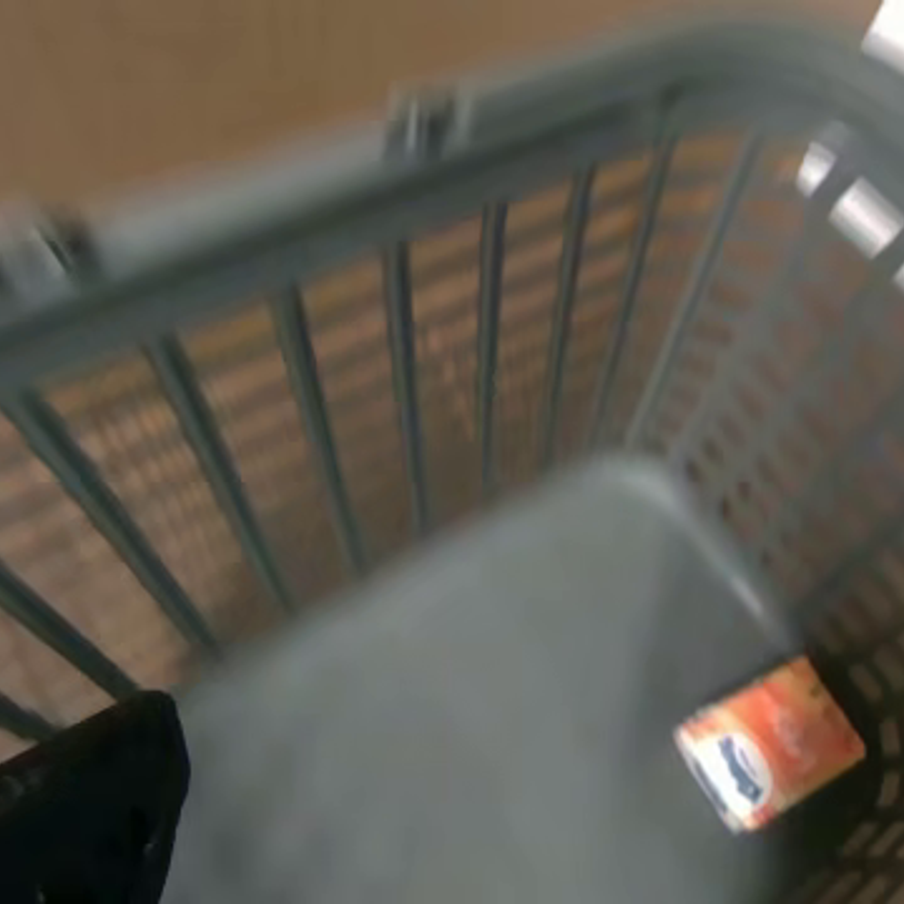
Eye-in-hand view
Query: How long is a straight line from the fingertips to the orange pack (millimeters)?
Result: 335 mm
